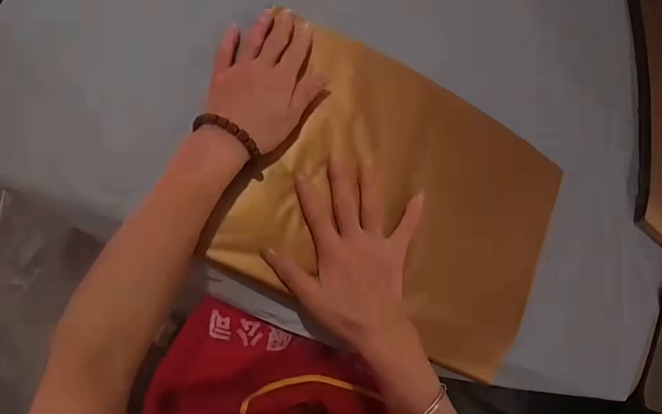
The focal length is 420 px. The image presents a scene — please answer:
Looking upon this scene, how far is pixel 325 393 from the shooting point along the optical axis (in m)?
0.433

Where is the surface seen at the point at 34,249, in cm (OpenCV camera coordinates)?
(-63.9, 8.0, 74.1)

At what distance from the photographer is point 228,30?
359 millimetres

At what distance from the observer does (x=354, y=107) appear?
0.381 metres

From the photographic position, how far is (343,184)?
0.364 m

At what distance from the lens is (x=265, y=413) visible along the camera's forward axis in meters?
0.405

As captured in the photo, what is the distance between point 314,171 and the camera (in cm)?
36.2

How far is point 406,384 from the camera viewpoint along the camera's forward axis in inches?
11.92

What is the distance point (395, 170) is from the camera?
1.236ft

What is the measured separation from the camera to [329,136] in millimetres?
372
